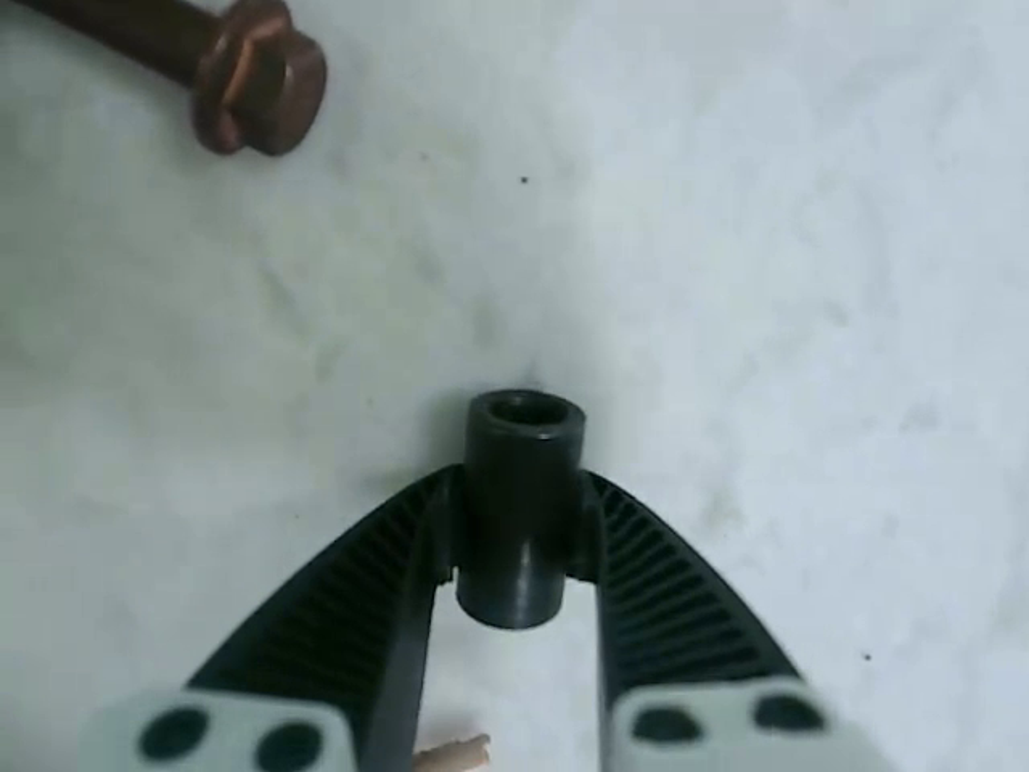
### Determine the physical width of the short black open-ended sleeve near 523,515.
1.8 centimeters

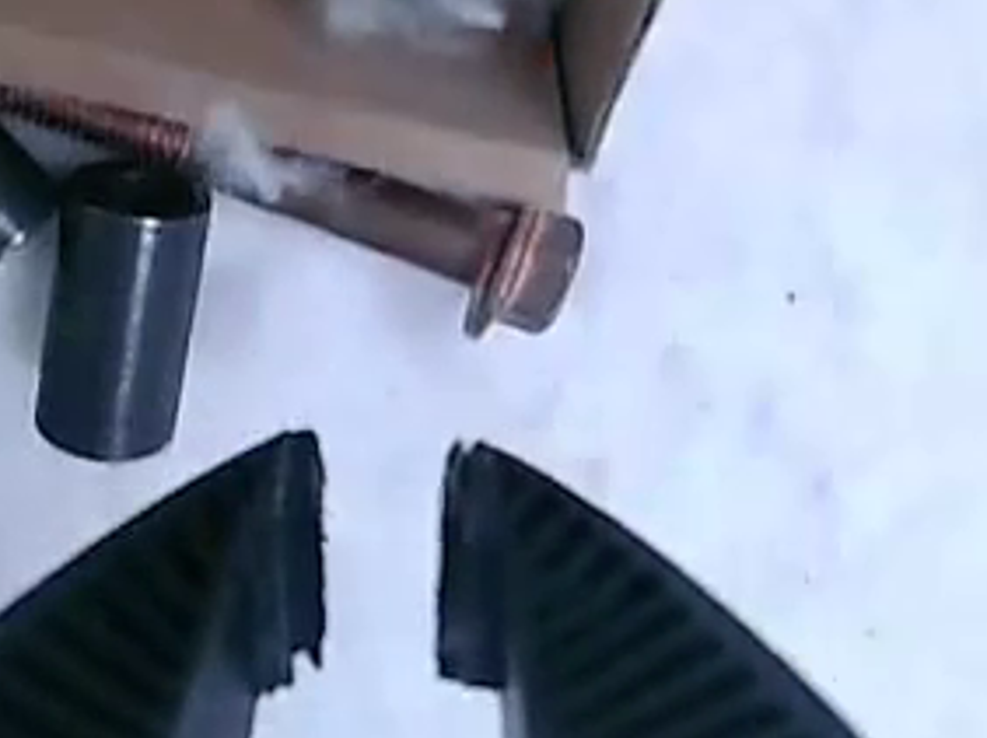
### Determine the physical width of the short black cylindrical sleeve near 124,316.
1.6 centimeters

